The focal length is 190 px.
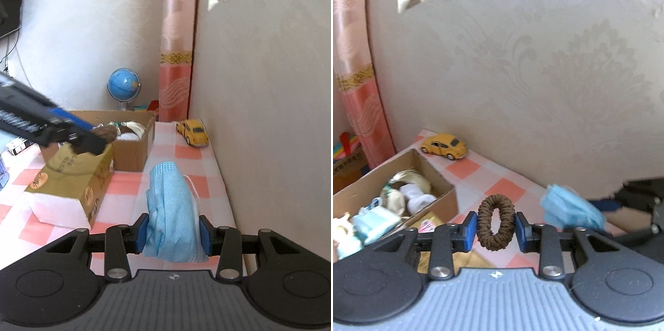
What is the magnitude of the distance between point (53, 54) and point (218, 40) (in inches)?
51.22

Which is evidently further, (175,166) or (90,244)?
(175,166)

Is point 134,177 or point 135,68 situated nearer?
point 134,177

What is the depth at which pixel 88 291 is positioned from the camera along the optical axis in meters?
0.044

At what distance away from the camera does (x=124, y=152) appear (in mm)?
308

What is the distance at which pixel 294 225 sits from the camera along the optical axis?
12.3cm

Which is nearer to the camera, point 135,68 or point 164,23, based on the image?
point 164,23

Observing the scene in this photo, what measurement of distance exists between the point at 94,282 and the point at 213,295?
0.120ft

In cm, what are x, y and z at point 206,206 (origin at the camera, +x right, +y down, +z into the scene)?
(5.9, 5.9, 26.6)

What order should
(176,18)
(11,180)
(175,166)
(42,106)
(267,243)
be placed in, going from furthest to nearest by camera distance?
(176,18) → (11,180) → (175,166) → (42,106) → (267,243)

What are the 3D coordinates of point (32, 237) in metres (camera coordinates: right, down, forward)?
(-0.188, 0.096, 0.202)

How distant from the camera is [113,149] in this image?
12.03 inches

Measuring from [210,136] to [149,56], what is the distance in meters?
0.970

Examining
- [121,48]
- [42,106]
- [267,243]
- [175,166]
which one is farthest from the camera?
[121,48]

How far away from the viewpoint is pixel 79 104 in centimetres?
129.0

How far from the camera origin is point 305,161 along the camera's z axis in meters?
0.117

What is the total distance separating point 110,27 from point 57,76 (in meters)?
0.531

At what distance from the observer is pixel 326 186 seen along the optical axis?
0.301ft

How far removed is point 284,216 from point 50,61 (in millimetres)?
1597

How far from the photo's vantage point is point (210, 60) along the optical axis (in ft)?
1.508

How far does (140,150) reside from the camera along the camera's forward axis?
0.306m

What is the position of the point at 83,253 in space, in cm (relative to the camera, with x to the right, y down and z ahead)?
(-3.4, 3.6, 6.8)

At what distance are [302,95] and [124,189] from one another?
0.877 feet
